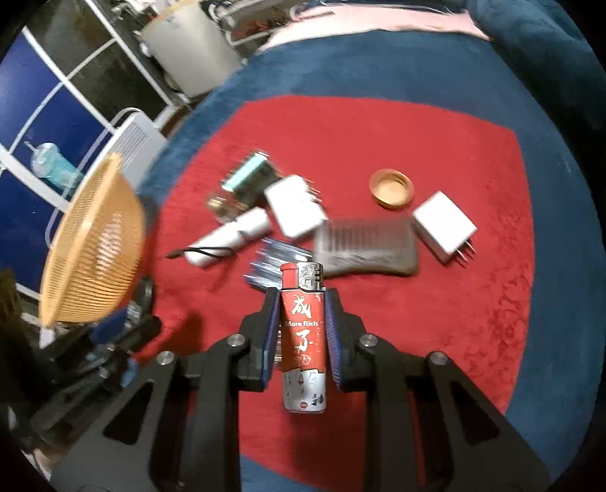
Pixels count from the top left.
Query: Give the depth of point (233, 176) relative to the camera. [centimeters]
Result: It's roughly 22.7 centimeters from the lens.
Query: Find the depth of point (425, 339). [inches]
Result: 5.9 inches, roughly.
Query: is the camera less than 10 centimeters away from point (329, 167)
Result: No.
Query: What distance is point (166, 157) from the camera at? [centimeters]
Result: Maybe 37.4 centimeters.
